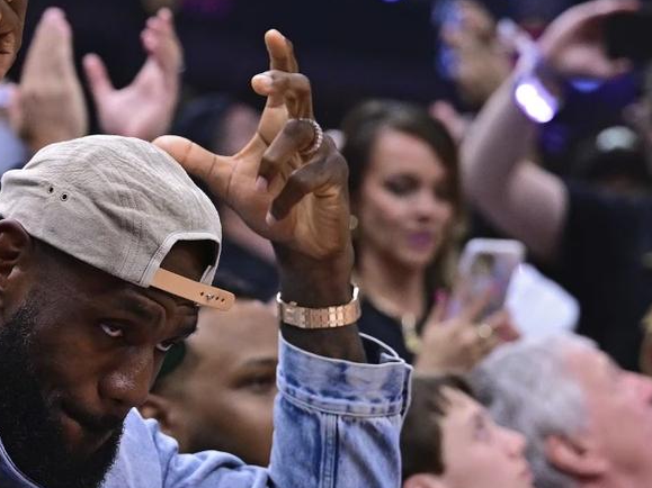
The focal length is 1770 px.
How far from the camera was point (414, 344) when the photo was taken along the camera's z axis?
352 centimetres

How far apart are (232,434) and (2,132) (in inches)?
69.3

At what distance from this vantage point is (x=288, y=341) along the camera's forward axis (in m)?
2.09

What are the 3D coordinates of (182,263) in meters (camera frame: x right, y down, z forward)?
(-0.15, 0.02, 1.83)

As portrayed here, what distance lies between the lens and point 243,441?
274 centimetres

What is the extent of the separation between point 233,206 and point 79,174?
0.95 ft

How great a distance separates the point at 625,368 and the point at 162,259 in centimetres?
259

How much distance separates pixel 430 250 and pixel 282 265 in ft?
6.16

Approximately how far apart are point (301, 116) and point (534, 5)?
15.7m

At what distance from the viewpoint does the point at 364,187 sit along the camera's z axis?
393 cm

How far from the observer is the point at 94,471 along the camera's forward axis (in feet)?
6.00

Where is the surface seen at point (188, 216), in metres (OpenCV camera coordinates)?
(-0.14, -0.03, 1.83)

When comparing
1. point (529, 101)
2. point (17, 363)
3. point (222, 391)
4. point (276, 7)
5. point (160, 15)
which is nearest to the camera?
point (17, 363)

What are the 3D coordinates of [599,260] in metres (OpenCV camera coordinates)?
(0.67, 0.04, 4.32)

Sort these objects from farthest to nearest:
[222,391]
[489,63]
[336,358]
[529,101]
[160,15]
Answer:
[489,63] → [529,101] → [160,15] → [222,391] → [336,358]

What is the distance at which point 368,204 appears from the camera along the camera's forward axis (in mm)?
3903

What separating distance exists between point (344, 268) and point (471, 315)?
1.44m

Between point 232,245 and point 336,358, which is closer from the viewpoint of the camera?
point 336,358

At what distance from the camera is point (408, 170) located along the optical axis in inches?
155

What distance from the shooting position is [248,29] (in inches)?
605

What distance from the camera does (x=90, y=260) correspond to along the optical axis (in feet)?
5.74

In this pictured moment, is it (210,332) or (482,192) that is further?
(482,192)

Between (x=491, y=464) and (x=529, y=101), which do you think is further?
(x=529, y=101)
